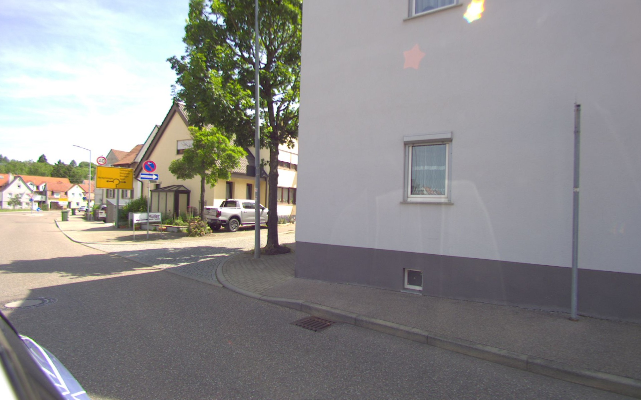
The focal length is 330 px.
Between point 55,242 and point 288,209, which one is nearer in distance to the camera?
point 55,242

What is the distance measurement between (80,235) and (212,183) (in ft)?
22.8

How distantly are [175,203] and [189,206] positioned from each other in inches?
39.1

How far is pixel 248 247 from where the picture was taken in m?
10.8

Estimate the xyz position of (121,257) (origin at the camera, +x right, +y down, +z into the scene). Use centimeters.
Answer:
(-566, 167, 972)

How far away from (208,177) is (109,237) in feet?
18.4

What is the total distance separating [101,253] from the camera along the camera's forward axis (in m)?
10.4

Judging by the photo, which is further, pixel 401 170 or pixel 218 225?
pixel 218 225

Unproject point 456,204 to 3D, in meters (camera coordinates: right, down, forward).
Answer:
(2.28, 0.09, 5.40)

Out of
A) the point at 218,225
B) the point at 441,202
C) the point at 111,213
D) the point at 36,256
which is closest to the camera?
the point at 441,202

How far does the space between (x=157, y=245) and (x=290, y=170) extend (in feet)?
49.3

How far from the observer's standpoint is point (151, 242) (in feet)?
47.3

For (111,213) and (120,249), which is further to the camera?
(111,213)

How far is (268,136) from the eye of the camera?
10.2 meters

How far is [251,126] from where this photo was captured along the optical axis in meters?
10.1

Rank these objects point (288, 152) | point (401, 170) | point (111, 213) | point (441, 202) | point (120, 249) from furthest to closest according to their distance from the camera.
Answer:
point (111, 213), point (288, 152), point (120, 249), point (401, 170), point (441, 202)

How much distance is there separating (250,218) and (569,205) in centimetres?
1735

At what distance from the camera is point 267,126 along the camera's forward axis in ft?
32.4

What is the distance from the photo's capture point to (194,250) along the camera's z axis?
36.3 ft

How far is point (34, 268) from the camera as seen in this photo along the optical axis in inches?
295

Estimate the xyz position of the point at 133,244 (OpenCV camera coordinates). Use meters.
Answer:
(-7.13, 1.76, 13.05)

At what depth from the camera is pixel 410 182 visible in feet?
19.2

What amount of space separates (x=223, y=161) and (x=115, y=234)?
661cm
